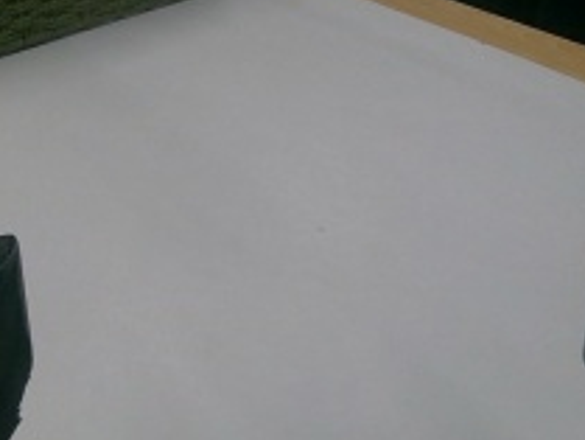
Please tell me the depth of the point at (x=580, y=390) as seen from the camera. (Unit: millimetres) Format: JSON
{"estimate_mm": 222}
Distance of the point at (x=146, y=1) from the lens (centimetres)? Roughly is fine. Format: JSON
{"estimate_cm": 48}
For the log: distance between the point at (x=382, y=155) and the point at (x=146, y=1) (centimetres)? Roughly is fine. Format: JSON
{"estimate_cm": 26}
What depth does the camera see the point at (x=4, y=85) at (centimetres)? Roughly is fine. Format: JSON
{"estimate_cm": 39}
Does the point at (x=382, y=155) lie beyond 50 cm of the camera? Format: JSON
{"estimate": false}
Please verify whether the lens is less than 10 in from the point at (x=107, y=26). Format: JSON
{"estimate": false}
